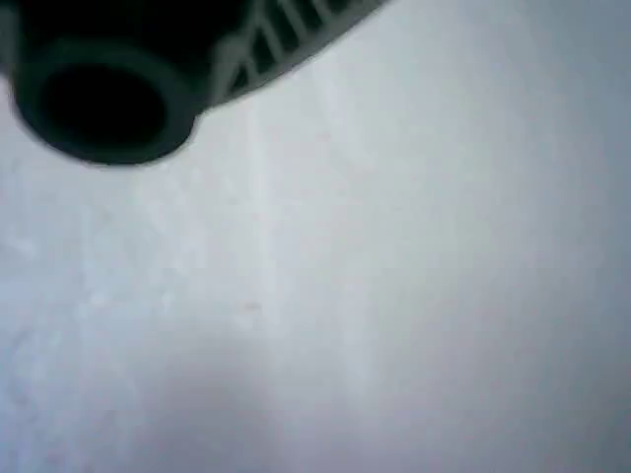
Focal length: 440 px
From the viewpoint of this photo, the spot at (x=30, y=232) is 21 centimetres away.
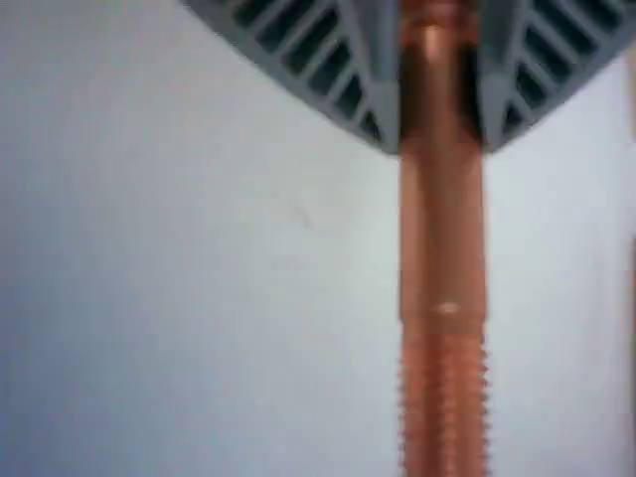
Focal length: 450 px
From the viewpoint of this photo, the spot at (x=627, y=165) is 13 centimetres away.
